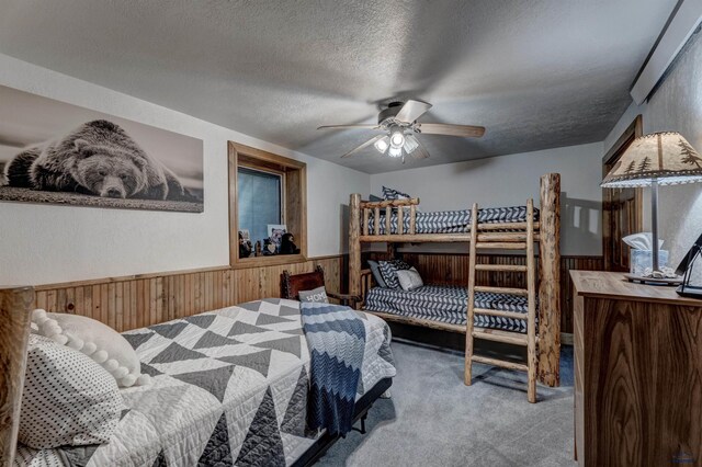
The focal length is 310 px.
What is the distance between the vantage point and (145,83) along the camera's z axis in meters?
2.09

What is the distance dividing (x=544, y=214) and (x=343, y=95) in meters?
2.04

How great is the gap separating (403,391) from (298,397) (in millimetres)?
1357

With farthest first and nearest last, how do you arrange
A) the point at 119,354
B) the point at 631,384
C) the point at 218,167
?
the point at 218,167 → the point at 119,354 → the point at 631,384

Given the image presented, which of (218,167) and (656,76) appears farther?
(218,167)

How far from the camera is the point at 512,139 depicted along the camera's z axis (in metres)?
3.42

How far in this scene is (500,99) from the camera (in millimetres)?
2367

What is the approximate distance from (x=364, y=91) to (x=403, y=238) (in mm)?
1875

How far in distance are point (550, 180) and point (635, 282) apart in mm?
1809

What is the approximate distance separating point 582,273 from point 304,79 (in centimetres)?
195

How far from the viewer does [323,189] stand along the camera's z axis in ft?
13.7

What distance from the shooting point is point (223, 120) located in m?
2.76

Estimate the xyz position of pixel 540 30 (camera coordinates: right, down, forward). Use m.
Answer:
(0.93, -1.00, 1.54)

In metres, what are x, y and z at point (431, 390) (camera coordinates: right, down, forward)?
(0.69, 1.35, 2.68)

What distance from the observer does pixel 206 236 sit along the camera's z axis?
9.25ft

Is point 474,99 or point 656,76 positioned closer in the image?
point 656,76

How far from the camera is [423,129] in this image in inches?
97.3

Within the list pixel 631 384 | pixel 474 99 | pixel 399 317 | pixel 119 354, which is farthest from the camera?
pixel 399 317

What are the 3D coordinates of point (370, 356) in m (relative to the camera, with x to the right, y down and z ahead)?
(0.14, 0.88, 2.23)

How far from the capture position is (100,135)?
7.00ft

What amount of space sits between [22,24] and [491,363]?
12.3 ft

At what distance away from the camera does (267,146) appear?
3414 millimetres

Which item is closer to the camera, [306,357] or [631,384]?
[631,384]
